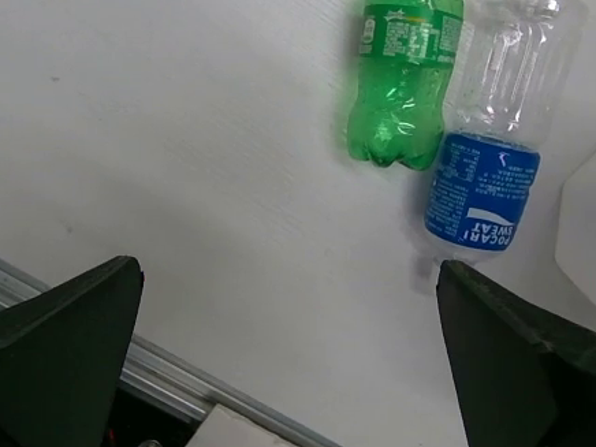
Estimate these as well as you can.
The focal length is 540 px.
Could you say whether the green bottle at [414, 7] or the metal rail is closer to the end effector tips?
the green bottle

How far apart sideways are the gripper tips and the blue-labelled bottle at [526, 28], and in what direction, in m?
0.155 metres to the right

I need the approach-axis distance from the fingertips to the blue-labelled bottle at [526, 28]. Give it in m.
roughly 0.248 metres

